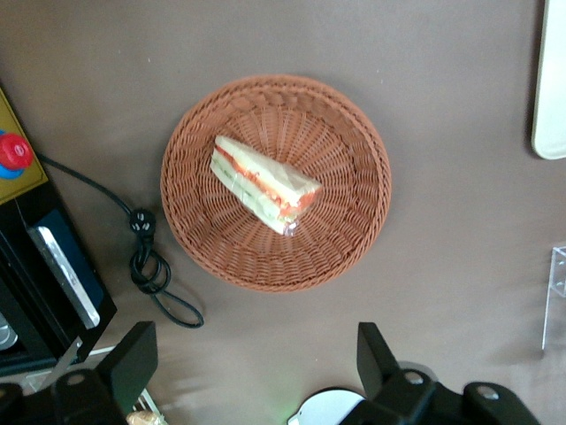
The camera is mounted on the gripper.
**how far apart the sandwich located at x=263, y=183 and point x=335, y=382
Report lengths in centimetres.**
45.1

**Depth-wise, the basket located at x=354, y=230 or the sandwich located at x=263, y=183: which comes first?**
sandwich

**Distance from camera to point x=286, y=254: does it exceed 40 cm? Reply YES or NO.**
YES

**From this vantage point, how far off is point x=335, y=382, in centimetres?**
64.6

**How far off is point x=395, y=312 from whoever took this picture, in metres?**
0.584

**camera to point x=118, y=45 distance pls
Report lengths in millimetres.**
411

